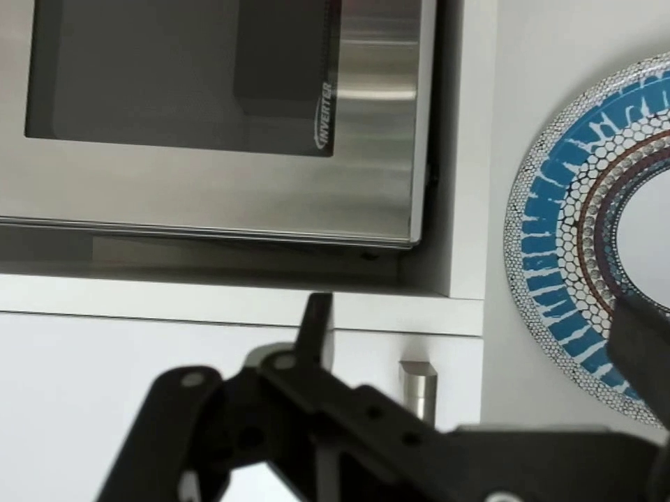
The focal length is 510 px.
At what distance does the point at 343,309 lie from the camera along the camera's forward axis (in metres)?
0.270

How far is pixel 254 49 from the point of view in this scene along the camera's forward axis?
0.287m

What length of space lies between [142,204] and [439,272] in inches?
6.64

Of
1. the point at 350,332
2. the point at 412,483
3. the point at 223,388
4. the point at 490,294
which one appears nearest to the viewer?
the point at 412,483

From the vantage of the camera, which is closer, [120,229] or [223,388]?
[223,388]

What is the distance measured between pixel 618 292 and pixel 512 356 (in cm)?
14.9

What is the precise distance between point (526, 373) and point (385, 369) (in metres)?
0.428

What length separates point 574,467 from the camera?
0.084 meters

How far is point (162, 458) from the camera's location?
8.8 centimetres

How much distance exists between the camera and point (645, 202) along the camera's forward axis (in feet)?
1.879

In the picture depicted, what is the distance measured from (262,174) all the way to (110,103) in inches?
3.62

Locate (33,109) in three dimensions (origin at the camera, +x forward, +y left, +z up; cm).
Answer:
(29.0, 16.2, 7.7)

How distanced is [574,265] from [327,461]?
0.589 meters

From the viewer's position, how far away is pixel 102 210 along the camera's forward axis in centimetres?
28.5

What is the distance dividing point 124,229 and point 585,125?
549 mm

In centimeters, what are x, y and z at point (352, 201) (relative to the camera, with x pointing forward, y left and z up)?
(27.8, -1.0, 2.7)

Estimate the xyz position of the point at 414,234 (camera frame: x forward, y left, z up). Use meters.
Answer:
(0.277, -0.044, 0.009)

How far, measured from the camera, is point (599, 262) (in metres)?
0.594

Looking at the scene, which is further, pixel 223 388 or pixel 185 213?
pixel 185 213

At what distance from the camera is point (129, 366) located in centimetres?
27.8

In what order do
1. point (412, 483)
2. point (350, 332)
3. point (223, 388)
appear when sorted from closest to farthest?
point (412, 483) < point (223, 388) < point (350, 332)

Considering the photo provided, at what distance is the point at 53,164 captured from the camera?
0.286m

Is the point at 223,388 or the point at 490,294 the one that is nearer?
the point at 223,388
